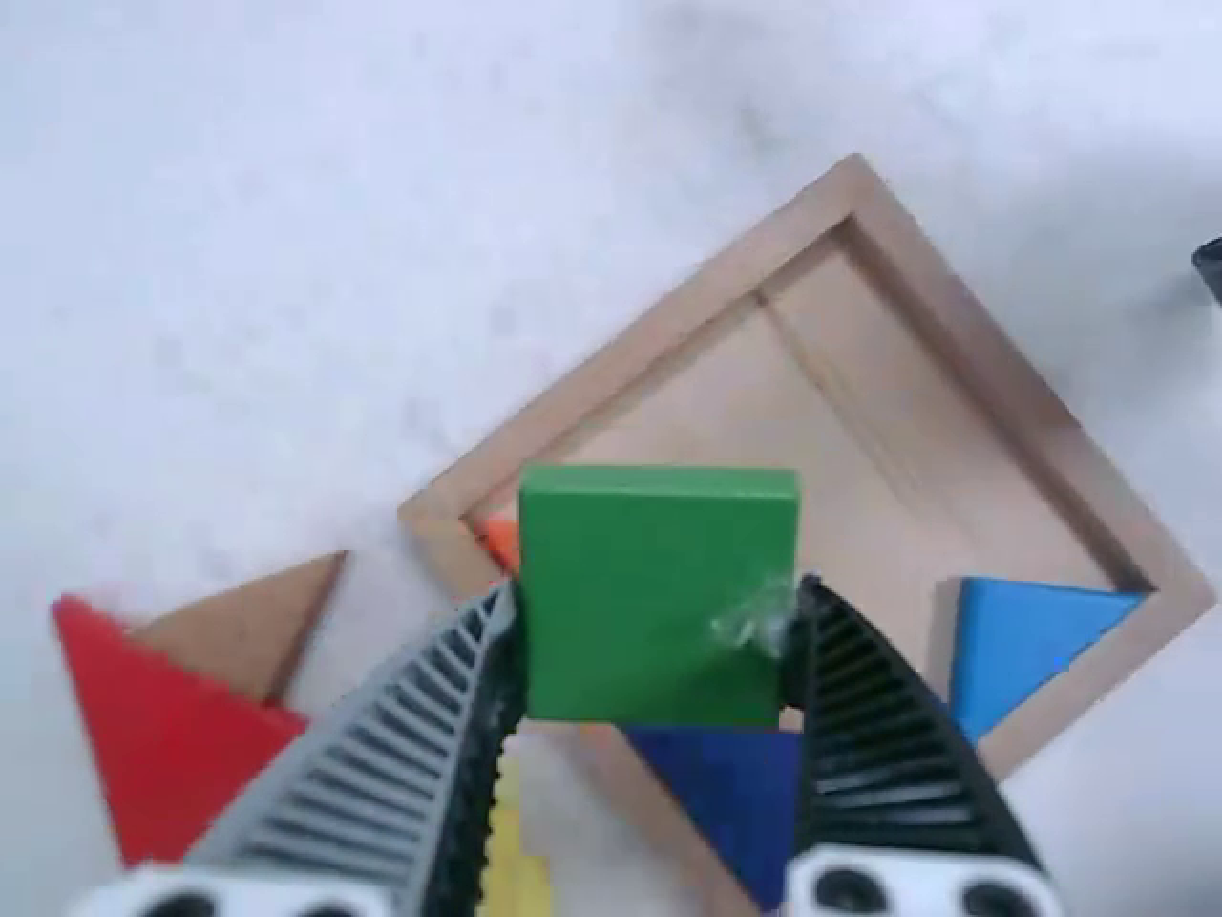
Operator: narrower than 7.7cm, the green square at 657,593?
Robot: Yep.
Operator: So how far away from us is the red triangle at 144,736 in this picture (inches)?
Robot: Approximately 7.1in.
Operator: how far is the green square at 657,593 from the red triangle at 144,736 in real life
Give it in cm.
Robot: Approximately 12.7cm.
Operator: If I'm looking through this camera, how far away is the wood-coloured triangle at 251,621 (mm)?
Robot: Approximately 184mm.
